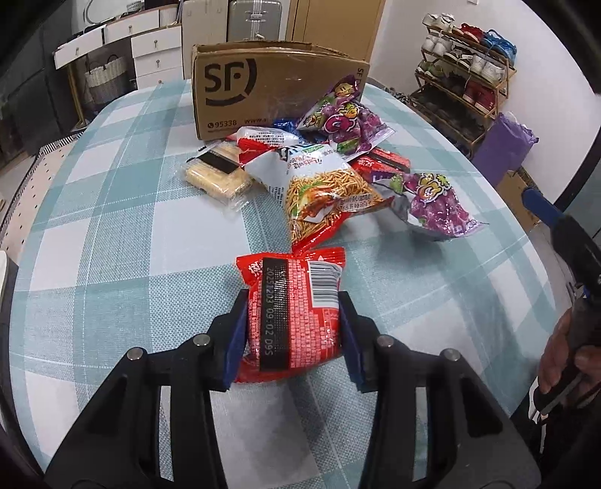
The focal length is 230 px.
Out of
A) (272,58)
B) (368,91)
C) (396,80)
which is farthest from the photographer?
(396,80)

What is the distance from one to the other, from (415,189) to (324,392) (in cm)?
17.2

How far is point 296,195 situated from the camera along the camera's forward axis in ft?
0.51

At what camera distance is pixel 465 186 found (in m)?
0.28

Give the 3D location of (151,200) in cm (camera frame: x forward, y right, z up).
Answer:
(18.8, -13.6, 3.4)

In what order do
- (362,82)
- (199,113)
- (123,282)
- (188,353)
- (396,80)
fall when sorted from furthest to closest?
1. (396,80)
2. (362,82)
3. (199,113)
4. (123,282)
5. (188,353)

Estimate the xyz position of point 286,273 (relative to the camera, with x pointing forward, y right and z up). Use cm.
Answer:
(11.4, -0.4, -1.8)

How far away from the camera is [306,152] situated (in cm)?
16.7

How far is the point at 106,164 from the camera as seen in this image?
0.707 feet

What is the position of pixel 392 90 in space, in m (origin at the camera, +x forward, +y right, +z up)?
(1.650, 0.894, 1.322)

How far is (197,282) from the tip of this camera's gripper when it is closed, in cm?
7.0

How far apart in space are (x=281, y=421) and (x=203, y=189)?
7.49 inches

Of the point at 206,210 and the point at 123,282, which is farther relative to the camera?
the point at 206,210

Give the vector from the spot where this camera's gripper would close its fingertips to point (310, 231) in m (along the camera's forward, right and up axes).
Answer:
(0.021, 0.011, 0.039)

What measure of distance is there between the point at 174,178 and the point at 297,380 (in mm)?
212

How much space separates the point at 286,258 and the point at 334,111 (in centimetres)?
17.1

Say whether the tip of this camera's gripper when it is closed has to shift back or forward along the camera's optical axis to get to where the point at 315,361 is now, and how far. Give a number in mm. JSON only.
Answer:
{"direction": "back", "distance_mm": 41}

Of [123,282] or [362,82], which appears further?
[362,82]

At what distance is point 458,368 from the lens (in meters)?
0.05

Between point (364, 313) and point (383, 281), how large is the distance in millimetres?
32

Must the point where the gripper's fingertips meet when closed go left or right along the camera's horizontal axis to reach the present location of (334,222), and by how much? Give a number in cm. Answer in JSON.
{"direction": "right", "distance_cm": 2.8}

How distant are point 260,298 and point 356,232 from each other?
11.8cm

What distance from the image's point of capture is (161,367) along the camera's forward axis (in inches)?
2.37

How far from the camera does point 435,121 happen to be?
1.31 m

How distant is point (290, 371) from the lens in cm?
9.2

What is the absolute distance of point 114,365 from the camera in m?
0.10

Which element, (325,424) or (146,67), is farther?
(146,67)
